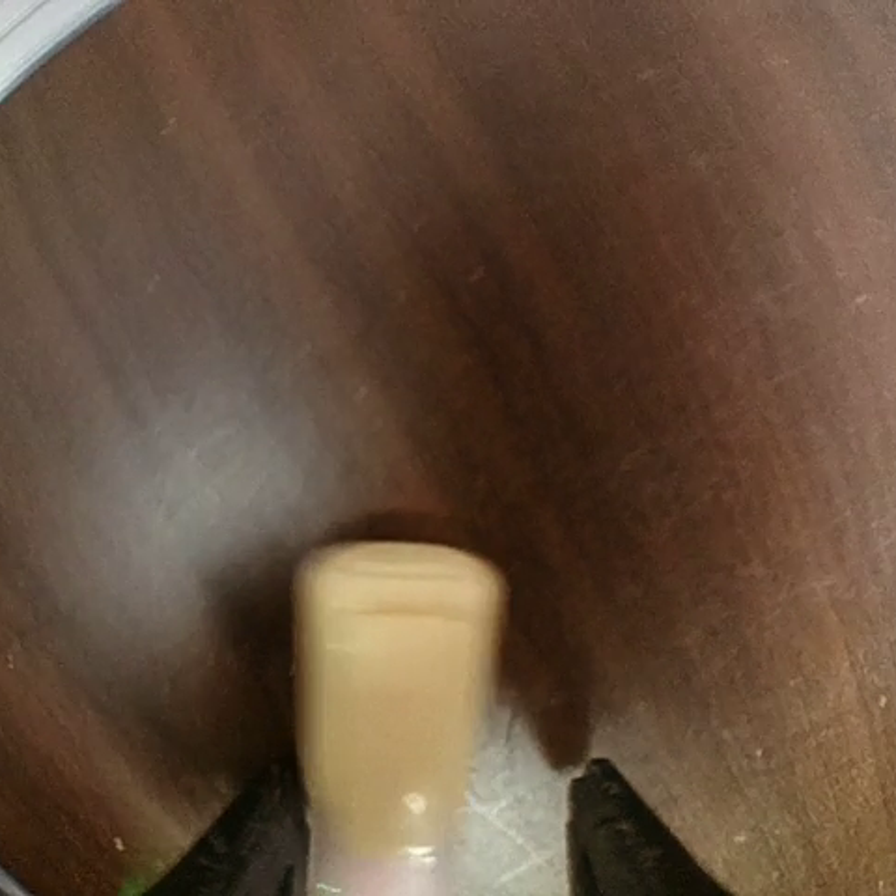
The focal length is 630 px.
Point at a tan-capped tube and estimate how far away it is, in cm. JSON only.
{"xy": [398, 620], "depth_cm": 7.0}
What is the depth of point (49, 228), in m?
0.072
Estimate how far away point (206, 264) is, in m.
0.075
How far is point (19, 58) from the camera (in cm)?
6.5
